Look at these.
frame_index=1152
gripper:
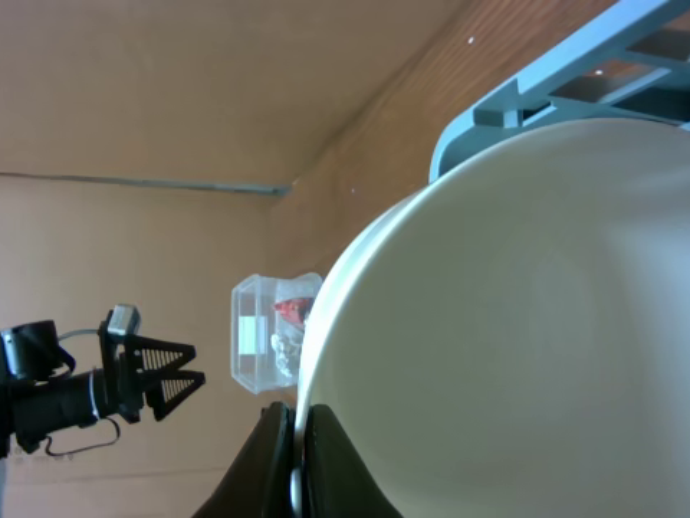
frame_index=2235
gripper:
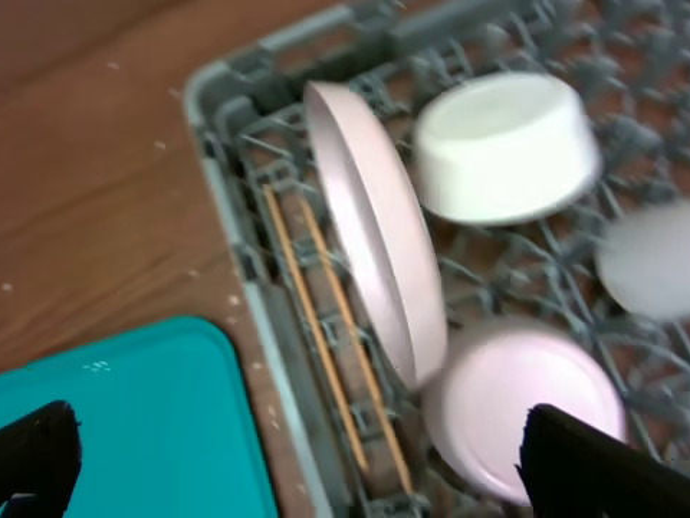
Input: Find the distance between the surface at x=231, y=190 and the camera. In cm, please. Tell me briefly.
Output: 33.6 cm.
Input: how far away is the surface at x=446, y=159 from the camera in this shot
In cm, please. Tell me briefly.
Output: Looks like 29.5 cm.
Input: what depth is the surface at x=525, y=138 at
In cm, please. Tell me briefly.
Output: Roughly 27.9 cm from the viewpoint.
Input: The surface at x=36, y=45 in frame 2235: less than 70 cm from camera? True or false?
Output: True
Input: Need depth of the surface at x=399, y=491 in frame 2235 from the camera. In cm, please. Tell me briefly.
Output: Approximately 35.9 cm.
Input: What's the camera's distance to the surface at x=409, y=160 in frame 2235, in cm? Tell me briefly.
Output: Maybe 40.6 cm.
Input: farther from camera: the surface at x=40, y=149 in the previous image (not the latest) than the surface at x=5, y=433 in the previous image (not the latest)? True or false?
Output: True
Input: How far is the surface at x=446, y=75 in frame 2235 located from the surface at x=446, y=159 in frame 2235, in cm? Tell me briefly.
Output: Best guess: 14.7 cm.
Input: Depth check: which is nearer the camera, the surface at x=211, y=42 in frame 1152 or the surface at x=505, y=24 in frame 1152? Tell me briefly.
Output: The surface at x=505, y=24 in frame 1152 is closest.
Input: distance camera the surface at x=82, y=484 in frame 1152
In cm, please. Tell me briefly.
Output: Estimated at 98.9 cm.
